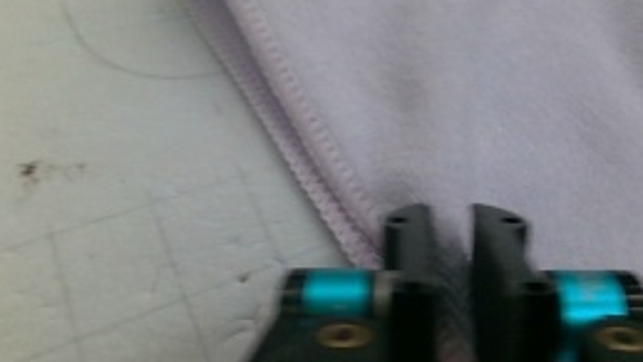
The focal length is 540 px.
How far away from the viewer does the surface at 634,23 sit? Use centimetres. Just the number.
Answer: 16.4
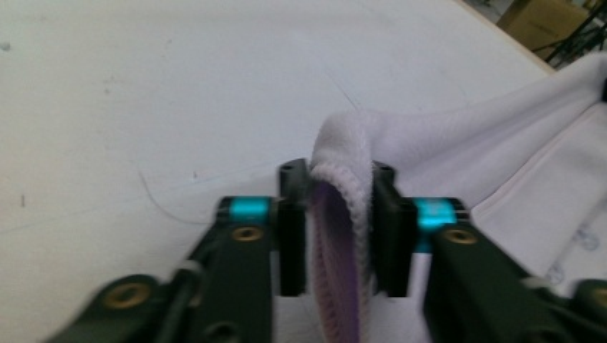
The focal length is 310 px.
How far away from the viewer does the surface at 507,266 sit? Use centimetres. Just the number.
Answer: 6.1
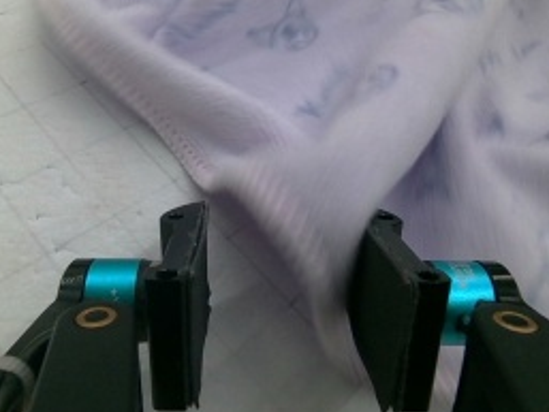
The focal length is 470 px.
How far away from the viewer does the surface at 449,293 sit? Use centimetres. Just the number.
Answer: 7.3
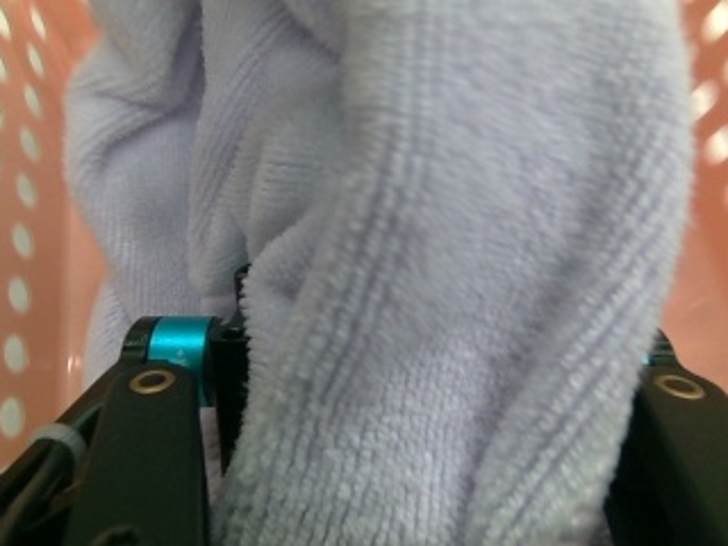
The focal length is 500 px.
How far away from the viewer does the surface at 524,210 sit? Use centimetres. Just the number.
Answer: 6.4
